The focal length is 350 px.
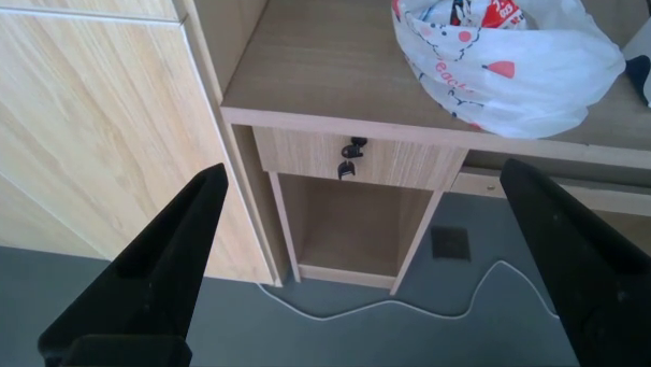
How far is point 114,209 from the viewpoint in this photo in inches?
27.90

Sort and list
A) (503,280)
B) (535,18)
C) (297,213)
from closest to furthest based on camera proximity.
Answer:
(535,18), (297,213), (503,280)

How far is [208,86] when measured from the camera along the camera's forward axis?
43.1cm

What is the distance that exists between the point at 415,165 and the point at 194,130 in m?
0.31

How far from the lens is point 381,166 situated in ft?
1.70

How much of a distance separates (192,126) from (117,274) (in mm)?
425

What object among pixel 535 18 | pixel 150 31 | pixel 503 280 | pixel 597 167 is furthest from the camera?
pixel 503 280

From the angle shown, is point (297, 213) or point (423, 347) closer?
point (297, 213)

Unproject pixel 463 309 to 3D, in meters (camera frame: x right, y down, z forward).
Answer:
(0.397, 0.362, 1.011)

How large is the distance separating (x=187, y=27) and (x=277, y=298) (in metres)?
0.81

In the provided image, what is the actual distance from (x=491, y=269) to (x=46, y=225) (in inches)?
46.59

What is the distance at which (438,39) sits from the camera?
0.36 m

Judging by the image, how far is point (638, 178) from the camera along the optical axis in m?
0.49

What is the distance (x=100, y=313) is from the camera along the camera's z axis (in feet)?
0.25

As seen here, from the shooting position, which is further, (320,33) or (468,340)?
(468,340)

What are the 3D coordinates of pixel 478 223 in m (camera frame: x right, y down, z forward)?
(0.504, 0.133, 1.161)

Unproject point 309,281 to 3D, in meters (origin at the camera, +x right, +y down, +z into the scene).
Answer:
(-0.044, 0.290, 1.047)

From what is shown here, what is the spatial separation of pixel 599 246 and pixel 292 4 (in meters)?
0.60

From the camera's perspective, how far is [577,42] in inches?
13.16

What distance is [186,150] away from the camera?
0.52m

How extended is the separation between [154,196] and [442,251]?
0.84m

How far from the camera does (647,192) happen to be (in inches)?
19.61
